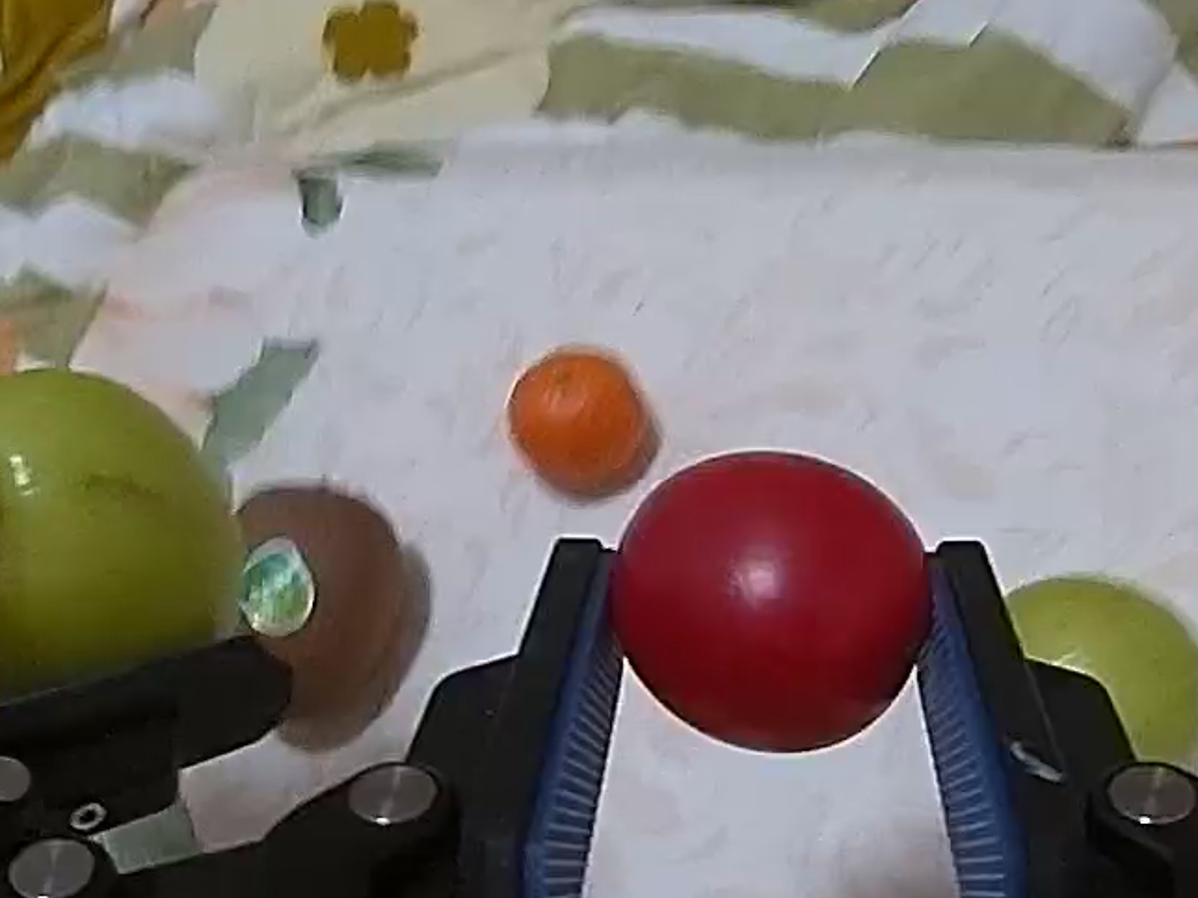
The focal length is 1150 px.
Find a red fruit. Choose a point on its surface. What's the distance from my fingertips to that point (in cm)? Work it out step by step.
Where the fingertips would meet: at (768, 607), depth ≈ 12.9 cm
Red fruit: at (772, 595), depth ≈ 10.4 cm
Ahead = object depth - fingertip depth = 10.4 - 12.9 = -2.5 cm
Right of the fingertips ≈ 0.0 cm
Down from the fingertips ≈ -0.8 cm
Total distance = sqrt(ahead^2 + right^2 + down^2) = sqrt((-2.5)^2 + 0.0^2 + (-0.8)^2) = 2.6 cm
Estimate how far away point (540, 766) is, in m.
0.084
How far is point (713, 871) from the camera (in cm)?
23.3
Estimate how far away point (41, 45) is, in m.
0.819
